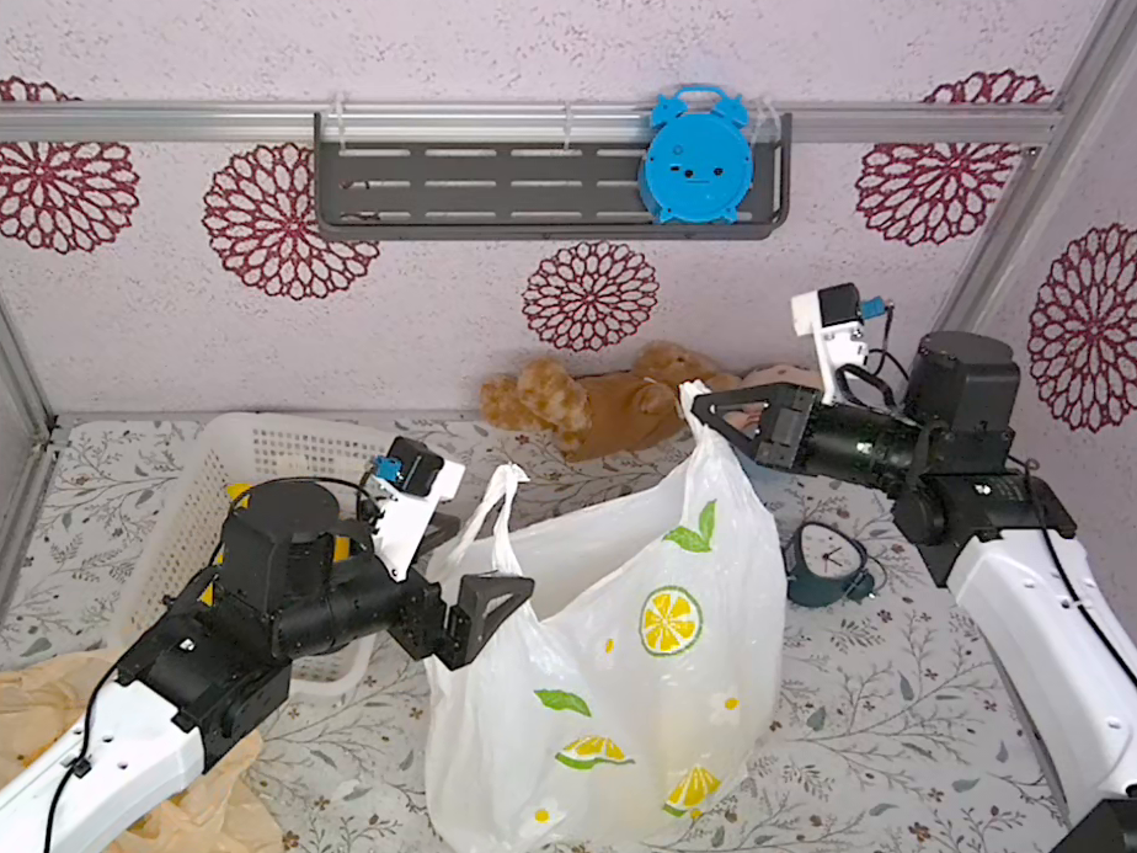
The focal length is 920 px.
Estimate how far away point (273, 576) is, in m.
0.543
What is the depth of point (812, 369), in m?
1.201
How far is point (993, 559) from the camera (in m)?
0.548
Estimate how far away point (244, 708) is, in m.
0.536
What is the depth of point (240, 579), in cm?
55.1
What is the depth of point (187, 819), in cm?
78.4
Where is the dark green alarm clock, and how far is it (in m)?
(834, 566), 1.038 m
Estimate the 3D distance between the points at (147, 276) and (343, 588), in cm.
66.5
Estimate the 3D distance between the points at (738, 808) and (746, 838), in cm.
3.1
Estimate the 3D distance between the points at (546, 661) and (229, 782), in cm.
32.8
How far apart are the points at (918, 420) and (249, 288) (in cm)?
77.7
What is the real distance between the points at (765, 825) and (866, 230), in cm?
68.5
